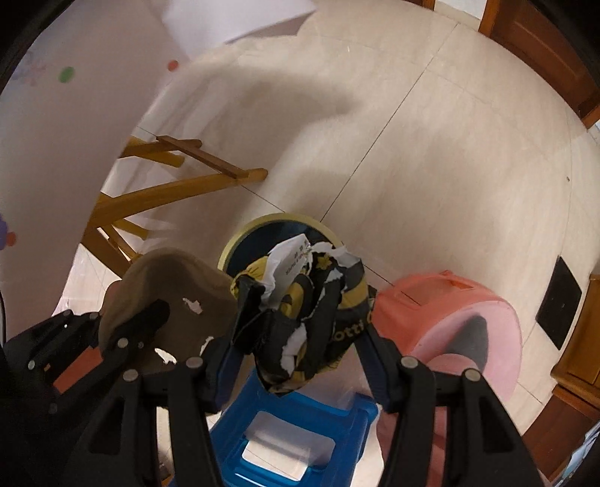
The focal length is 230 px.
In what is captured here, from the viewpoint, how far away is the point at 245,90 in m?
0.690

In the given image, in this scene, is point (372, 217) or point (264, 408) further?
point (372, 217)

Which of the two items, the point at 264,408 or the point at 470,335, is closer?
the point at 470,335

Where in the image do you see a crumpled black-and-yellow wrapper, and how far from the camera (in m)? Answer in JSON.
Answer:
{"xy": [308, 306], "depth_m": 0.097}

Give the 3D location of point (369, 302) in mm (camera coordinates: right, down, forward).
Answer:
(31, 20, 98)

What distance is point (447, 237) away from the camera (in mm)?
508

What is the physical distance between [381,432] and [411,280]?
36.3 cm

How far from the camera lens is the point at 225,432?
1.027 feet

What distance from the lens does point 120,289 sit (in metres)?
0.104

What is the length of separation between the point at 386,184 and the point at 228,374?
589 mm

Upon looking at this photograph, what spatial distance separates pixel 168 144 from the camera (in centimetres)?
57.5

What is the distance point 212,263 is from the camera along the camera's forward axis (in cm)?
66.3

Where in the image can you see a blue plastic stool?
[300, 430]

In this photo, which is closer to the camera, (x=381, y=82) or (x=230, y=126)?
(x=381, y=82)

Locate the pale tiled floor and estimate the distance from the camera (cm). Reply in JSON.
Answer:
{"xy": [450, 157], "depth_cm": 51.1}

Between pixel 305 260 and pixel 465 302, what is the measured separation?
0.833 feet

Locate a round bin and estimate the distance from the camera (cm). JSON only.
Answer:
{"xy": [240, 244], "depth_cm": 38.6}

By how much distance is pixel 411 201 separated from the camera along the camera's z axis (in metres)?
0.536

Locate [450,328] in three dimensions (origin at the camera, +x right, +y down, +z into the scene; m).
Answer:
(0.190, 0.089, 0.235)

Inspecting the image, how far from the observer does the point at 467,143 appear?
496 millimetres

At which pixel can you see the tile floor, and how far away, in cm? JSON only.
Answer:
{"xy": [431, 157], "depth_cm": 52.5}

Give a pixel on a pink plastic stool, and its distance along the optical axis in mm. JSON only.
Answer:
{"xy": [450, 321], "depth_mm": 235}

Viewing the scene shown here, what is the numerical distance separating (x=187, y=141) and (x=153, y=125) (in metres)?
0.432
